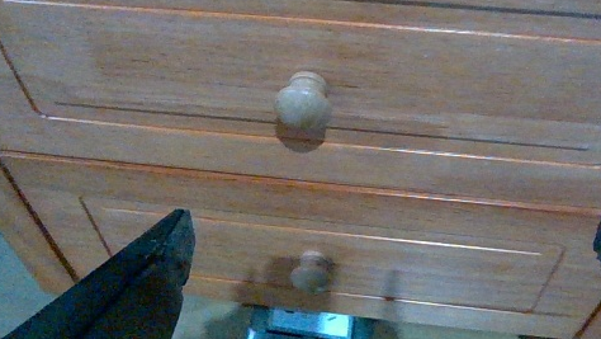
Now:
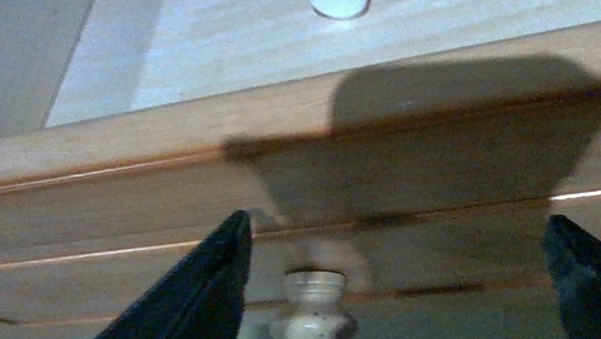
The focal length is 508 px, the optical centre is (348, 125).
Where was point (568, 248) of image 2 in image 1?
on the gripper
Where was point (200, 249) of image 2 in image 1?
on the gripper
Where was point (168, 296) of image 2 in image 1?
on the gripper
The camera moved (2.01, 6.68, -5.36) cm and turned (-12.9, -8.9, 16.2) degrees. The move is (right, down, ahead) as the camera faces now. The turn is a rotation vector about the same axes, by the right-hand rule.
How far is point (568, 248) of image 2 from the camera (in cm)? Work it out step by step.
In image 1: it moves with the camera, so can't triangulate
Depth by eye ≈ 9.1 cm
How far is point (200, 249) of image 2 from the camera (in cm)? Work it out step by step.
In image 1: it moves with the camera, so can't triangulate
Depth by eye ≈ 8.6 cm
